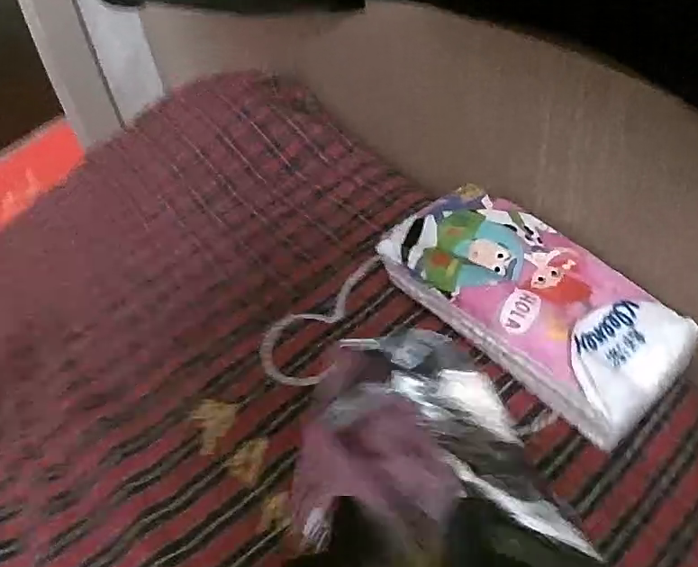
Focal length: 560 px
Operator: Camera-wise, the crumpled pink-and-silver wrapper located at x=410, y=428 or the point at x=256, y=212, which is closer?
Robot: The crumpled pink-and-silver wrapper located at x=410, y=428.
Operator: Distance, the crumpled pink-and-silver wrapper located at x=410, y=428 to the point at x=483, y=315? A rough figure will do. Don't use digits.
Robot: Six centimetres.
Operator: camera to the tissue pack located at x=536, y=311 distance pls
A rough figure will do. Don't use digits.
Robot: Seventeen centimetres.
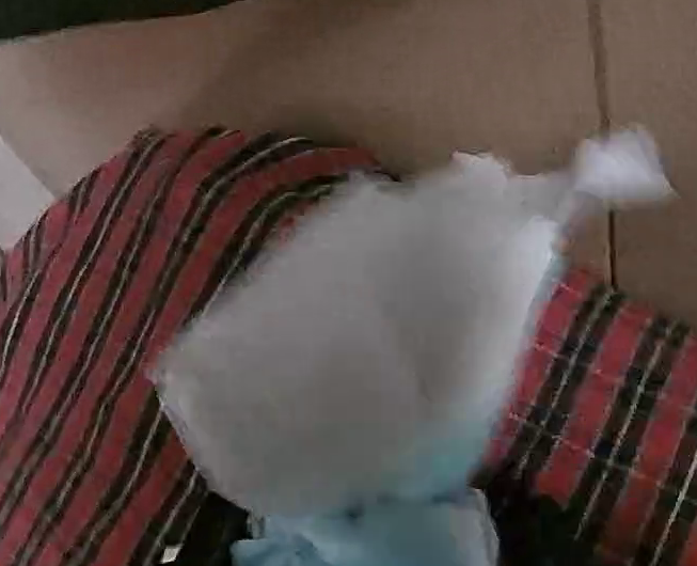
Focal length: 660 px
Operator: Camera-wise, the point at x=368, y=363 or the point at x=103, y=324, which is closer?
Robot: The point at x=368, y=363.
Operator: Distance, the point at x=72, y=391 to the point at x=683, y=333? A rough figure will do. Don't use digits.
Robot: Fifteen centimetres.
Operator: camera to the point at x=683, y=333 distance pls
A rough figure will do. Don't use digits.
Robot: Thirteen centimetres.
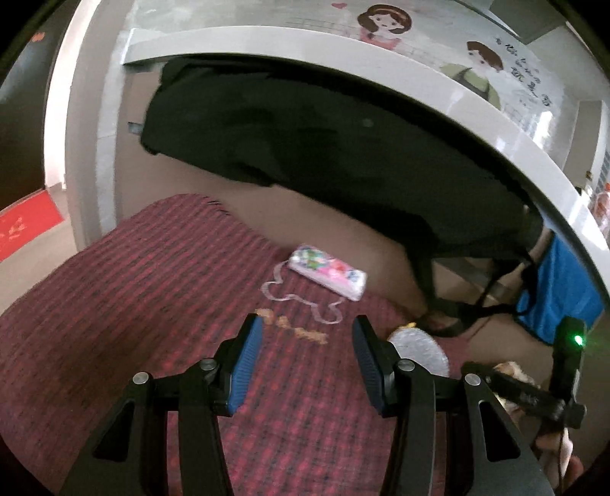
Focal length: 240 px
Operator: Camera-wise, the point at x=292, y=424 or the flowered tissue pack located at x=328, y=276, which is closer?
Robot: The point at x=292, y=424.
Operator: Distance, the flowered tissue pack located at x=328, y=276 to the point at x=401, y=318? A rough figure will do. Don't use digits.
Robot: Fourteen centimetres.
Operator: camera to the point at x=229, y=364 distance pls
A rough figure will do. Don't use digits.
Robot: Seven centimetres.
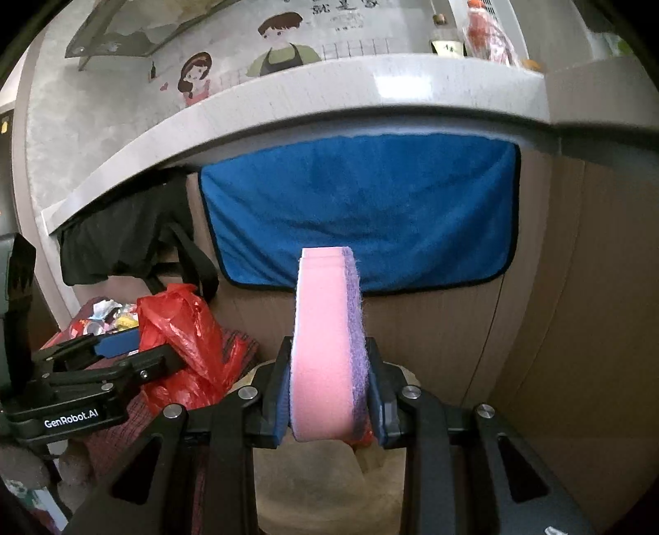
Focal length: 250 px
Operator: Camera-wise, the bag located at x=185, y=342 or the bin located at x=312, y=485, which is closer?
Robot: The bag.
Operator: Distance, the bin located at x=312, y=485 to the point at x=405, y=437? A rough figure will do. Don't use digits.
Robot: Fifteen centimetres.
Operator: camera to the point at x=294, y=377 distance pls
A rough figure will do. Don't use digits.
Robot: Nine centimetres.
